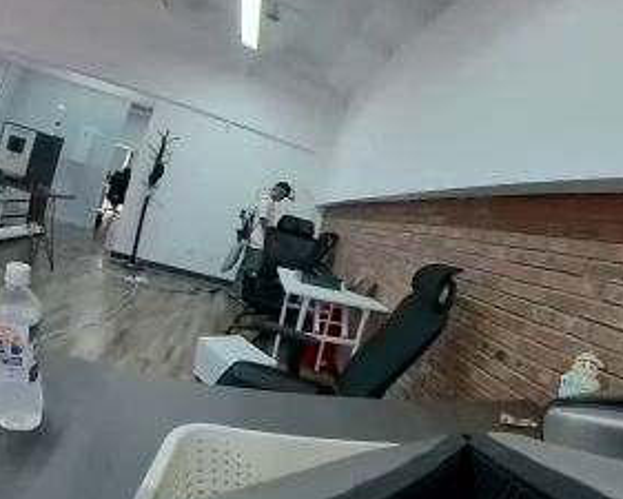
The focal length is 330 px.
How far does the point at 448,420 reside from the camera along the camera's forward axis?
64.8 centimetres

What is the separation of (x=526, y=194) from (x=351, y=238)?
2177 millimetres

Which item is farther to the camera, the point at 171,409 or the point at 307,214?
the point at 307,214

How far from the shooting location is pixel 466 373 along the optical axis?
1.132 metres

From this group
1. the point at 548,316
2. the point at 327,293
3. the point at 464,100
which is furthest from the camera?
the point at 327,293

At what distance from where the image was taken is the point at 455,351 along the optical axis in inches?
48.78

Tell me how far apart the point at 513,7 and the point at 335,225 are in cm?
291.9

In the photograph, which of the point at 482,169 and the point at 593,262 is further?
the point at 482,169

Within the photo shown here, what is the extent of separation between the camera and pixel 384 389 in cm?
101.1

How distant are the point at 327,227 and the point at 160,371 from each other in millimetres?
2651

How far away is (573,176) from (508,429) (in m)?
0.701

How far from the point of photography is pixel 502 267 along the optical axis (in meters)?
1.090

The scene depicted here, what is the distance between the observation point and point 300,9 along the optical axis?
336.3 cm

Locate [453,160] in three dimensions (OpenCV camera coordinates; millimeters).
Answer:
(611, -416, 1408)

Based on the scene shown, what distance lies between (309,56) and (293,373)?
4196 millimetres

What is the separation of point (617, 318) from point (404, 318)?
79.9 centimetres

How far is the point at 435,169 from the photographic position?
156.1cm

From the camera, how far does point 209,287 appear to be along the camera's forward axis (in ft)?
15.419

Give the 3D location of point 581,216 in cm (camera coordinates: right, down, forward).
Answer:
(78.7, -11.8, 78.0)

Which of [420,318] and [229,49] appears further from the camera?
[229,49]

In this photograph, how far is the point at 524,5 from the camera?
1.174m

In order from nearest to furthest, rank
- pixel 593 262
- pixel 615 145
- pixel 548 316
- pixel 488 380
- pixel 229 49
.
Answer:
1. pixel 615 145
2. pixel 593 262
3. pixel 548 316
4. pixel 488 380
5. pixel 229 49

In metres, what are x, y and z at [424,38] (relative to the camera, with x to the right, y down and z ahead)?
(0.785, -1.758, 2.448)
